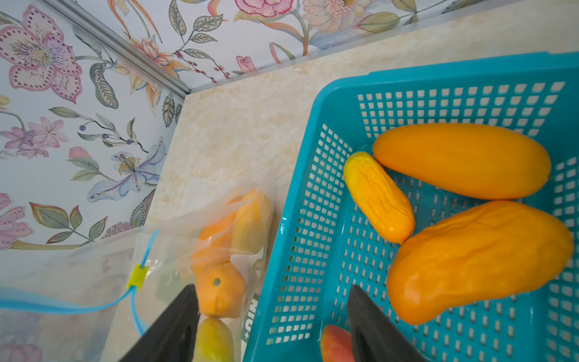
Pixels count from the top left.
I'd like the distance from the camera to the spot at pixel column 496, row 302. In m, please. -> 0.236 m.
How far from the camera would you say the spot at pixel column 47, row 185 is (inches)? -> 18.2 in.
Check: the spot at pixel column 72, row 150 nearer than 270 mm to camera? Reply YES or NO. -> NO.
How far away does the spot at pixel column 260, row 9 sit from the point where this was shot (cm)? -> 40.2 cm.
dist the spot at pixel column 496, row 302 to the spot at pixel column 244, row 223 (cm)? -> 28.1 cm.
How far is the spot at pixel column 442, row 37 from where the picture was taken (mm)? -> 340 mm.
